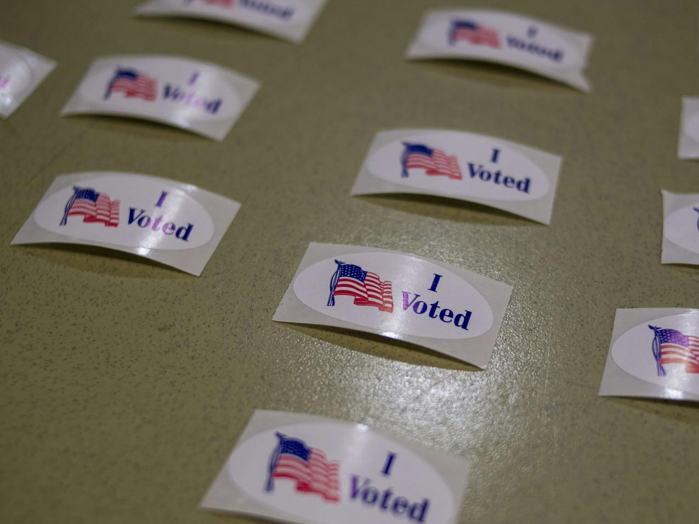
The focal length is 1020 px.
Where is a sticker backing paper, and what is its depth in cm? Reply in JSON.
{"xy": [343, 484], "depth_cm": 21.6}
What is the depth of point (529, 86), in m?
0.310
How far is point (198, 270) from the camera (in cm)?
25.7
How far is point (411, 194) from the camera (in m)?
0.275
